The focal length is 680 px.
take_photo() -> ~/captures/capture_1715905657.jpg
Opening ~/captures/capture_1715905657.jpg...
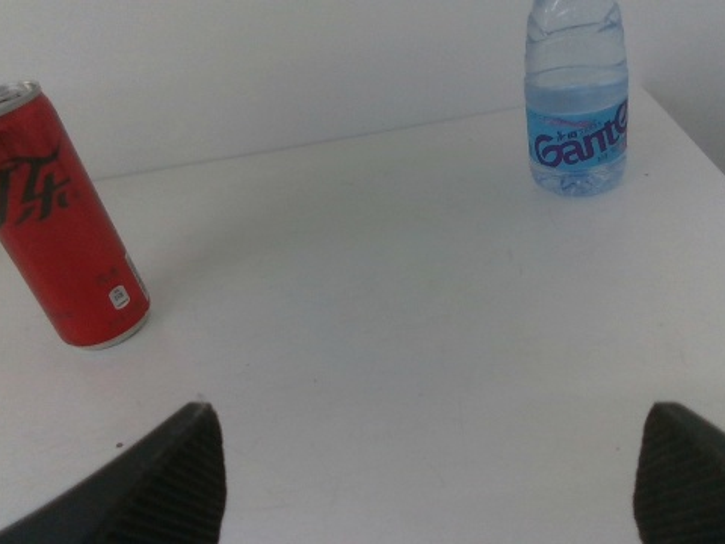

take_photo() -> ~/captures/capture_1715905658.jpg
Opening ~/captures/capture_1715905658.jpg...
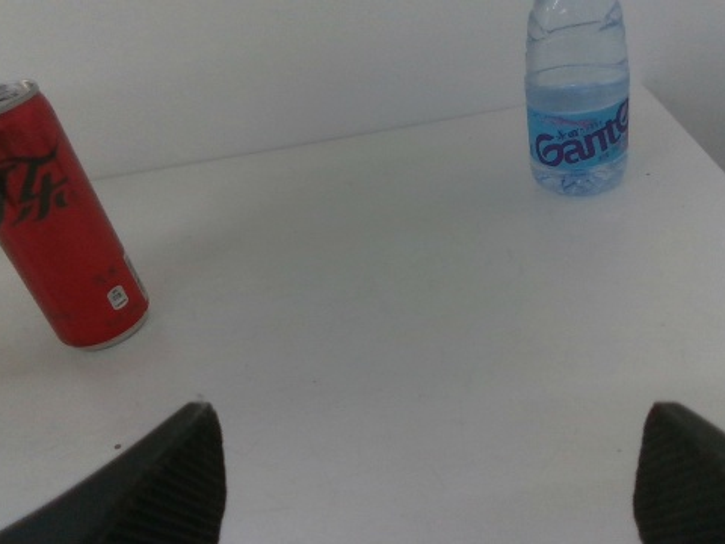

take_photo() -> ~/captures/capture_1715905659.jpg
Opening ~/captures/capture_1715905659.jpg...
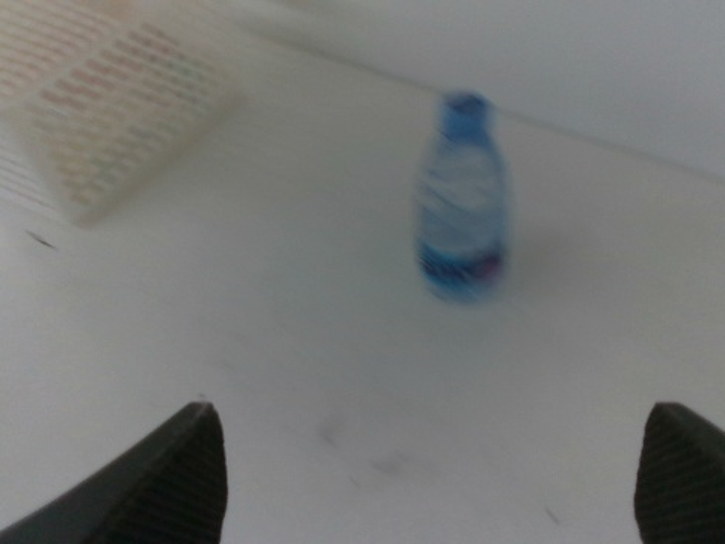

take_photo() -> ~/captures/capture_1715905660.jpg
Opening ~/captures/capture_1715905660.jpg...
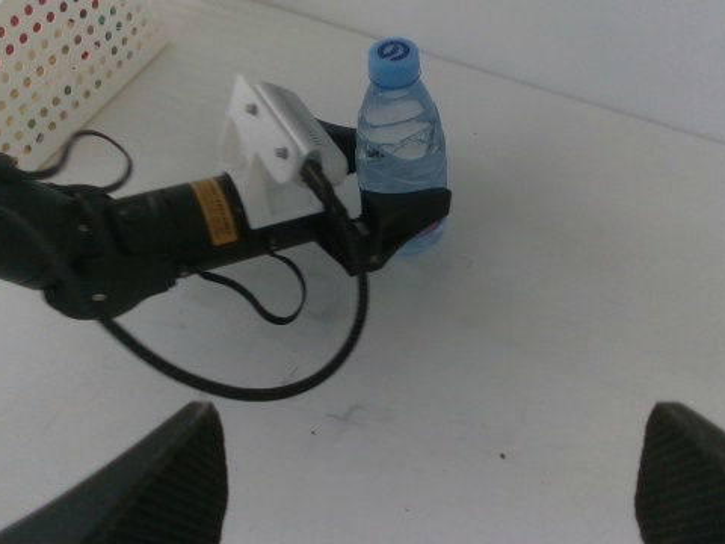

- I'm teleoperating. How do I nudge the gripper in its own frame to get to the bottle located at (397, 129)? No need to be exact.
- left 1cm, up 1cm, forward 33cm
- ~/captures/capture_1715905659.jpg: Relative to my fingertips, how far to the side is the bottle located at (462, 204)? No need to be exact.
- right 4cm
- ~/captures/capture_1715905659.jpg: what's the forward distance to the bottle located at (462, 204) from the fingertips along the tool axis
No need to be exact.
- 33cm
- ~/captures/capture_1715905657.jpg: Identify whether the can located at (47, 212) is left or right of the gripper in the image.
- left
